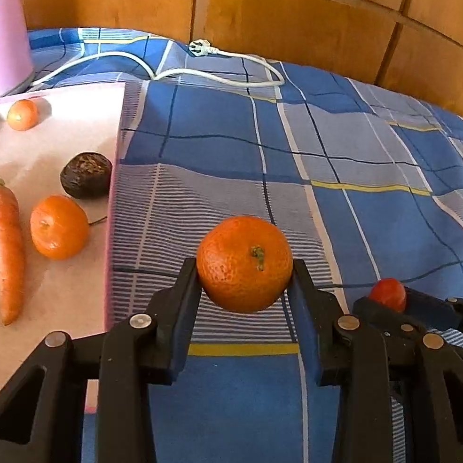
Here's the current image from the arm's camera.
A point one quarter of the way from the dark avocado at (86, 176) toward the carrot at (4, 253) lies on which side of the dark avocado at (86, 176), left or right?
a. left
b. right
a.

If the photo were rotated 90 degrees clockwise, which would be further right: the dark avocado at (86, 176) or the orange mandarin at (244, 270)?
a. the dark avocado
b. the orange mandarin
a.

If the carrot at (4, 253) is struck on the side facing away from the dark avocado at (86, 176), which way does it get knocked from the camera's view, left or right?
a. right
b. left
a.

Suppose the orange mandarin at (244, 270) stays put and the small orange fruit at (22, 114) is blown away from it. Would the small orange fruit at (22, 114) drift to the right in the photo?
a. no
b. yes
a.

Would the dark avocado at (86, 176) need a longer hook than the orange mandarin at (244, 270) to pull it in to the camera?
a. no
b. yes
b.

